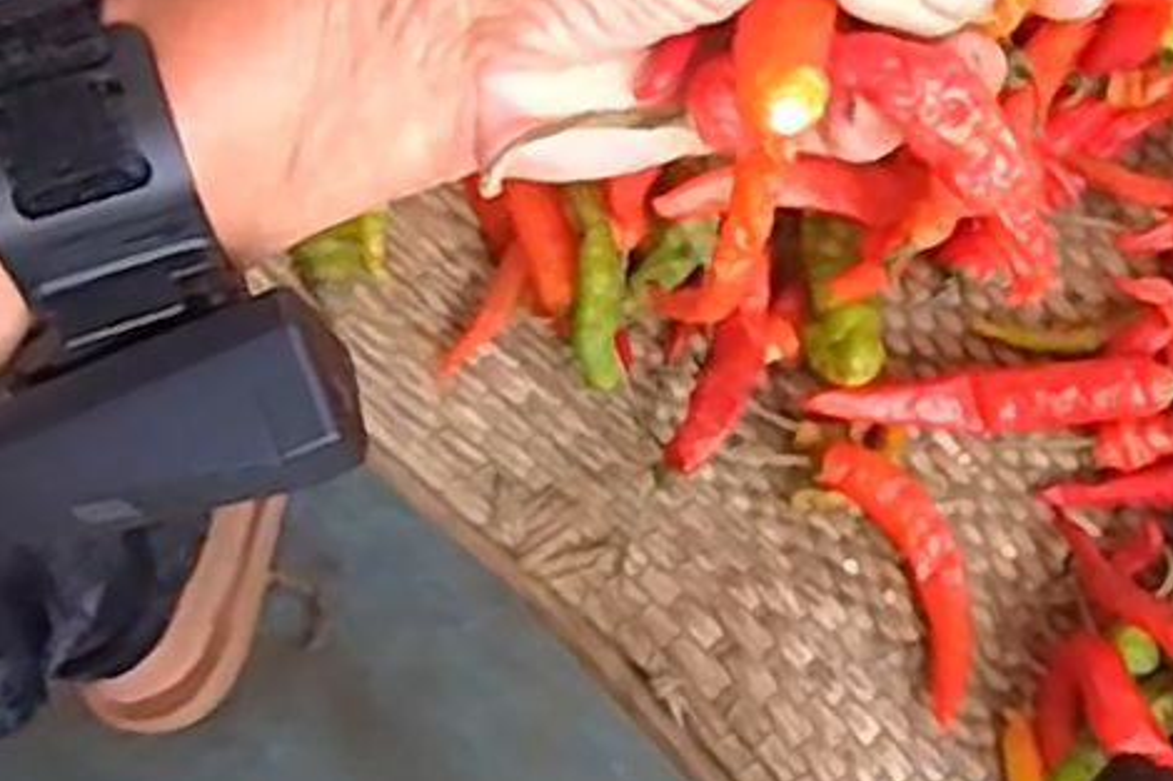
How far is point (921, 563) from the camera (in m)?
0.420
